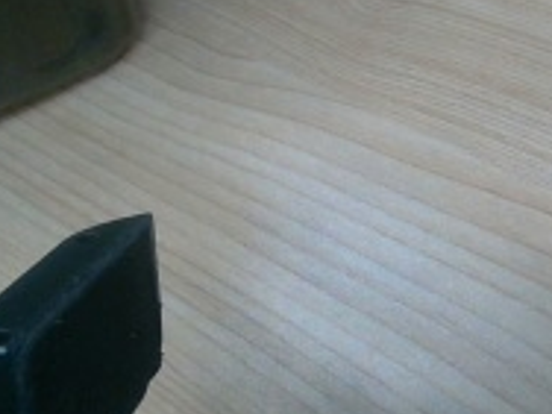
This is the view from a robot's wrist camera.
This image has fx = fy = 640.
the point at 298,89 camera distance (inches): 8
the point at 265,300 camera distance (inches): 6
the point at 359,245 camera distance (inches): 6
